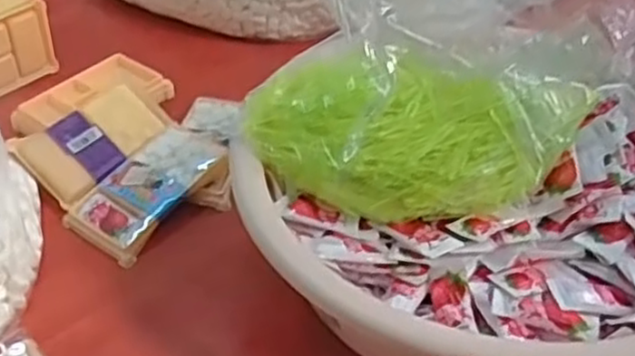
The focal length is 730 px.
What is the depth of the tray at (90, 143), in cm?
65.1
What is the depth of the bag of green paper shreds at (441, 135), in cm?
49.4
